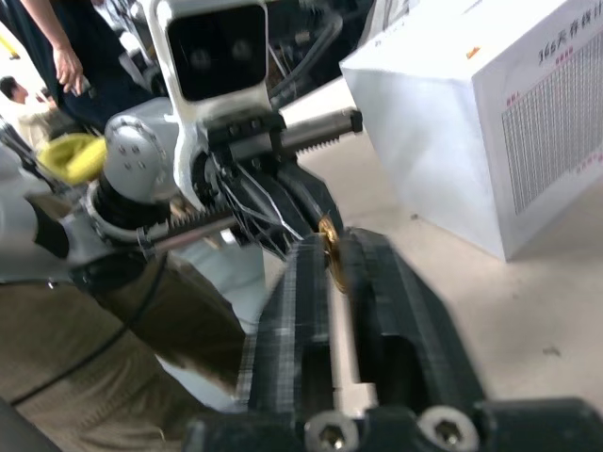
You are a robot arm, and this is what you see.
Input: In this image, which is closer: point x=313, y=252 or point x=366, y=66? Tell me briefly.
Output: Looks like point x=313, y=252.
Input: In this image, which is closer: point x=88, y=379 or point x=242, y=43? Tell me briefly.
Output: Looks like point x=242, y=43.
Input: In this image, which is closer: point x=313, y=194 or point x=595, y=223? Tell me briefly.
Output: Looks like point x=313, y=194.
